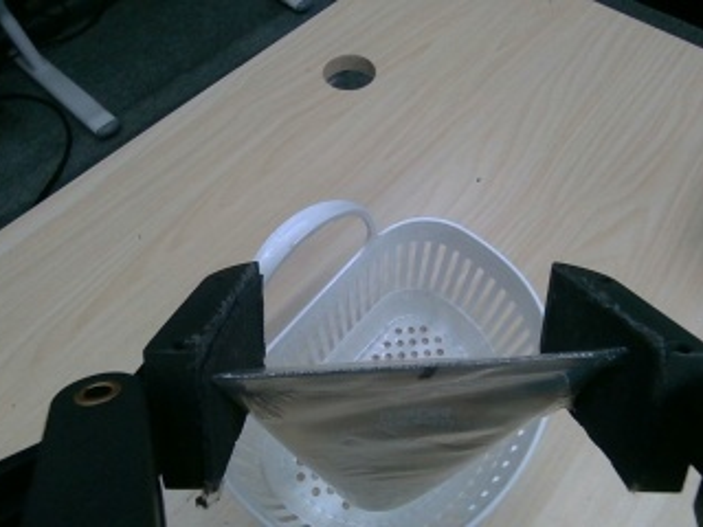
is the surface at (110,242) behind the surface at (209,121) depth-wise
No
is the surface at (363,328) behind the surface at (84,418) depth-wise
Yes
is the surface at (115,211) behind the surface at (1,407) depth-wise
Yes
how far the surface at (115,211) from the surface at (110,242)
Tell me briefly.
Best guess: 28mm.
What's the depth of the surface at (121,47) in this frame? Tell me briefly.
That's 1443mm.
